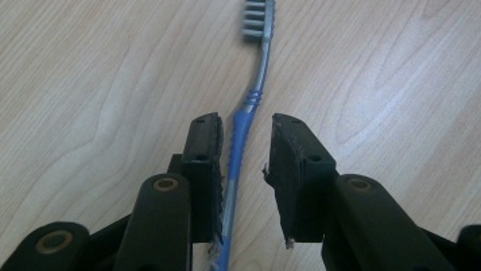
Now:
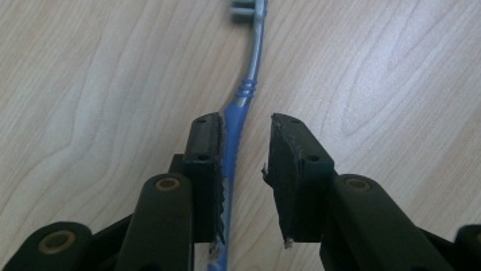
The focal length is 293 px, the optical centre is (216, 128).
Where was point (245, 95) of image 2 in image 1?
[252, 102]
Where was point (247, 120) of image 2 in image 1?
[252, 126]
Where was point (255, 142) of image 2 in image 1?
[259, 145]
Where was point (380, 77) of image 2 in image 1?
[369, 94]
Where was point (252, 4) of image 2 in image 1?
[261, 27]
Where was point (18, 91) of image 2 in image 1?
[51, 90]
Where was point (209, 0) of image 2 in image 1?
[224, 23]
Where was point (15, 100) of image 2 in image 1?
[47, 98]
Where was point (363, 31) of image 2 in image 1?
[354, 55]
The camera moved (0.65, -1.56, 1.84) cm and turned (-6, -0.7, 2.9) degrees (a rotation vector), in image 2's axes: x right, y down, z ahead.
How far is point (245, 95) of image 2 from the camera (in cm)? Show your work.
Match in image 1: (252, 102)
Lens distortion: small
Corrected for the turn = (252, 102) rotated by (6, 0.7, -2.9) degrees = (254, 69)
Disparity in y = 69 - 95 = -26 px
Pixels from centre = 69 - 128 = -59 px
Depth = (focal length * move down - pixels from centre * move ahead) / disparity = (293 * (-1.56) - (-59) * 1.84) / (-26) = (-457.08 - (-108.56)) / (-26) = -348.52 / (-26) = 13.4 cm
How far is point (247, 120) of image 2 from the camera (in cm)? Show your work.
Match in image 1: (252, 126)
Lens distortion: small
Corrected for the turn = (252, 126) rotated by (6, 0.7, -2.9) degrees = (255, 93)
Disparity in y = 93 - 120 = -27 px
Pixels from centre = 93 - 128 = -35 px
Depth = (focal length * move down - pixels from centre * move ahead) / disparity = (293 * (-1.56) - (-35) * 1.84) / (-27) = (-457.08 - (-64.4)) / (-27) = -392.68 / (-27) = 14.5 cm
